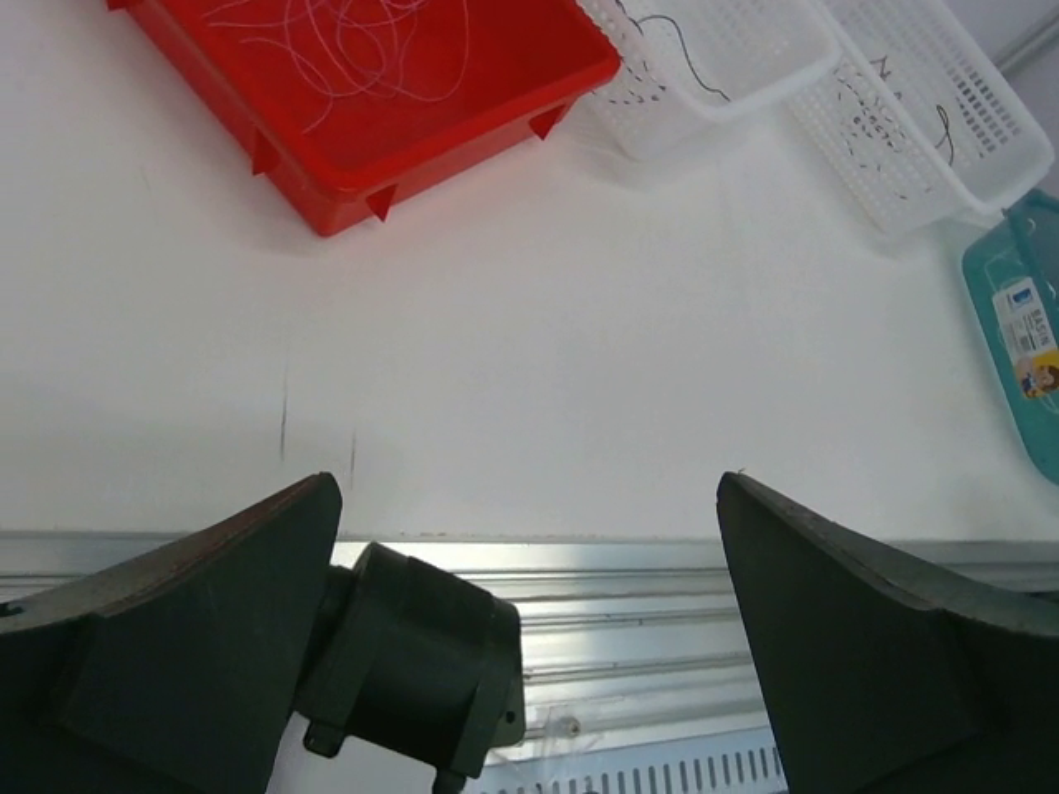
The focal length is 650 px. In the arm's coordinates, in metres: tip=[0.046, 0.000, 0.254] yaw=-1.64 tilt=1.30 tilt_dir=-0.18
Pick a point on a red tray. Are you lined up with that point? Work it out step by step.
Red tray: pixel (354, 100)
Spot straight below the gripper: (335, 603)
Error right in the picture ≈ -0.026 m, after correcting for the viewing angle (in raw pixels, the point is right of the landing spot)
Error up in the picture ≈ 0.358 m
Picture right, in the arm's axes = (cos(yaw), sin(yaw)) = (cos(-1.64), sin(-1.64)) = (-0.069, -0.998)
Picture up, in the arm's axes = (-sin(yaw), cos(yaw)) = (0.998, -0.069)
Move = error right × picture right + error up × picture up = -0.026 × (-0.069, -0.998) + 0.358 × (0.998, -0.069) = (0.359, 0.001) m
New position = tip + move = (0.046, 0.000) + (0.359, 0.001) = (0.405, 0.001) m
Length of the move = √(0.359² + 0.001²) = 0.359 m
Lined up (within 0.02 m)? 0.359 ≥ 0.02, so no
